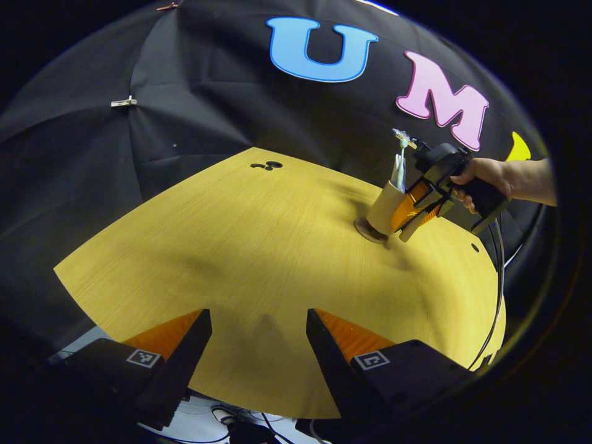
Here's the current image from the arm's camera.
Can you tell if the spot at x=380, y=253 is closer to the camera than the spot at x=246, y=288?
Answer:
No
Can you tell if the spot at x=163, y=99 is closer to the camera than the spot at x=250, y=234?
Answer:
No
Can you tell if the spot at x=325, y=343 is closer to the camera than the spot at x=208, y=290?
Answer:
Yes
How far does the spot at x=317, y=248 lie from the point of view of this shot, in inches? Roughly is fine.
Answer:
13 in from the camera.
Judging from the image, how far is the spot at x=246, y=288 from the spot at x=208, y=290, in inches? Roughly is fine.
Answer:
My estimate is 2 in.
